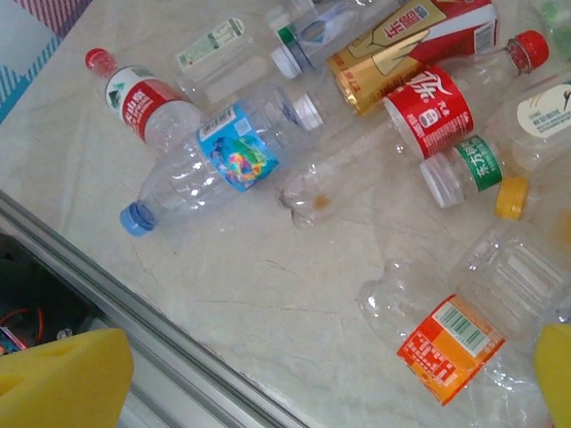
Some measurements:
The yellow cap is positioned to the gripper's right.
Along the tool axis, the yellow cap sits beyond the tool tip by 7.2 in.
